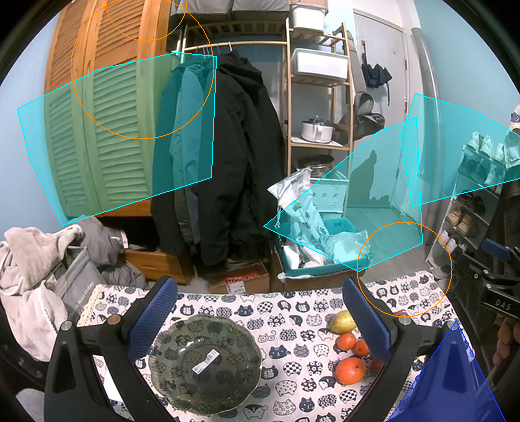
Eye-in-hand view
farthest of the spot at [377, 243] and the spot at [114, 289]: spot at [377, 243]
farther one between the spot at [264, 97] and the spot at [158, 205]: spot at [264, 97]
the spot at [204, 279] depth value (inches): 39.6
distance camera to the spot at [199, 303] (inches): 18.8
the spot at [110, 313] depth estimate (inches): 15.6
